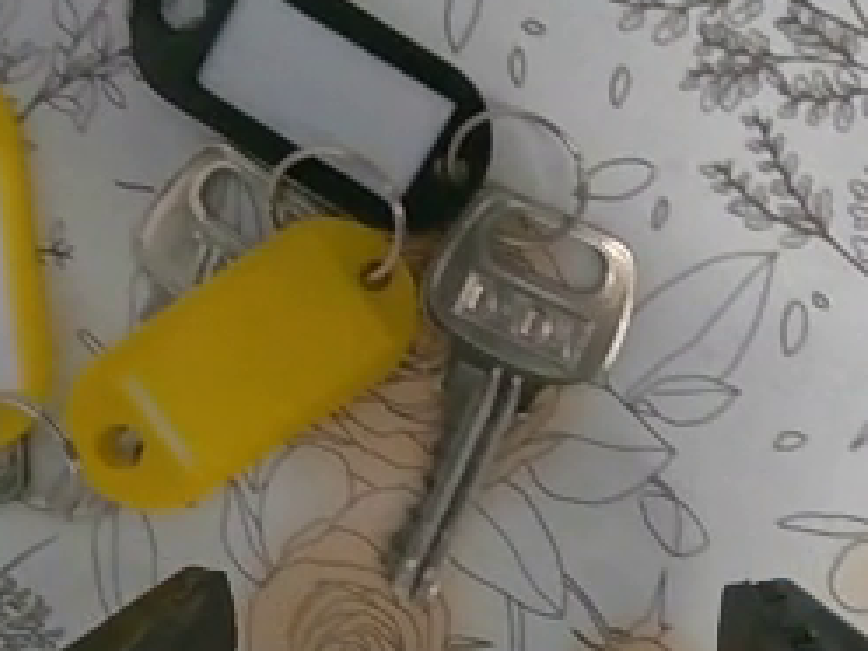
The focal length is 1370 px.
Query: Give a pixel on a black tag, and its distance along the optical axis in cm.
Result: 309,36, 16.6cm
Query: Find an orange-yellow tag and give the pixel.
Result: 239,362
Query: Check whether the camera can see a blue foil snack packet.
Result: no
